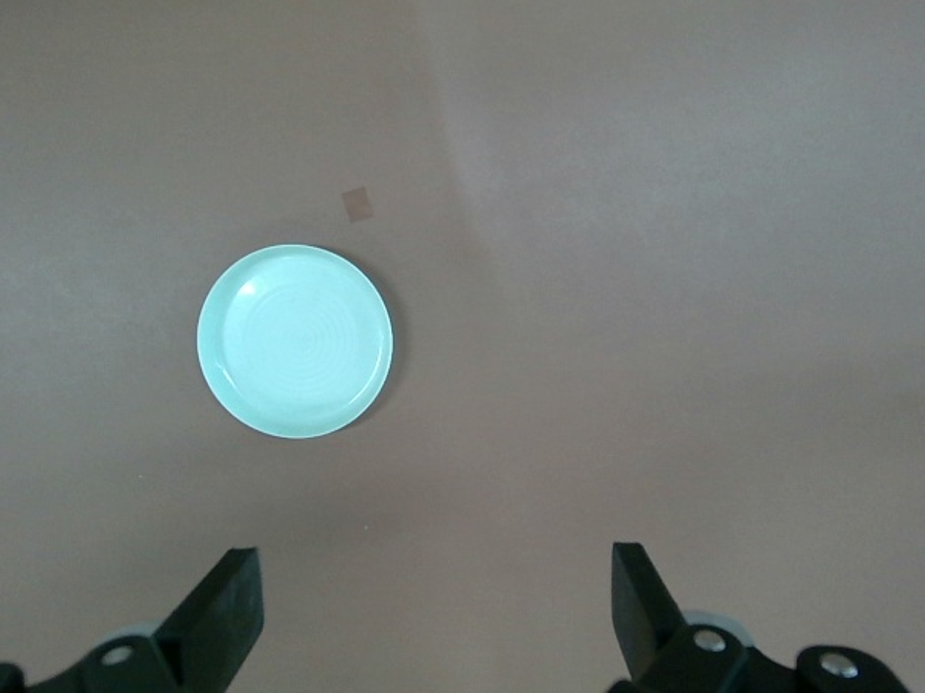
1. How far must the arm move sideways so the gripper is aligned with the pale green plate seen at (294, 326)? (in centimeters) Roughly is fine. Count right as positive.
-17
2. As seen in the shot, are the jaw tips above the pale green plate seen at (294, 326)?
no
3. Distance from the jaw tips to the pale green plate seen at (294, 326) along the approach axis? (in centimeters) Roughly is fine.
41
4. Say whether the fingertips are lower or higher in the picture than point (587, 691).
higher
